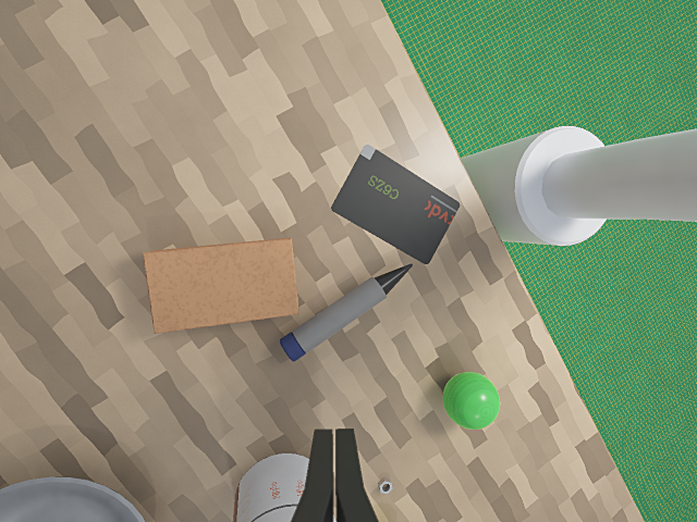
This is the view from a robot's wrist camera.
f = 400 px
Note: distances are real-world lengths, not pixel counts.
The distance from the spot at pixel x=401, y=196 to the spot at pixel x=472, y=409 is 15.9 centimetres.
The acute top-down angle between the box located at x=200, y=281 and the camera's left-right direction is 5°.
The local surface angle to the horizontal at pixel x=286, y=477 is 90°.
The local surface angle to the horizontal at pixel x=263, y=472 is 90°.
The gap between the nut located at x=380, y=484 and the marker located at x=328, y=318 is 12.2 centimetres.
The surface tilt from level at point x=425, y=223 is 0°.
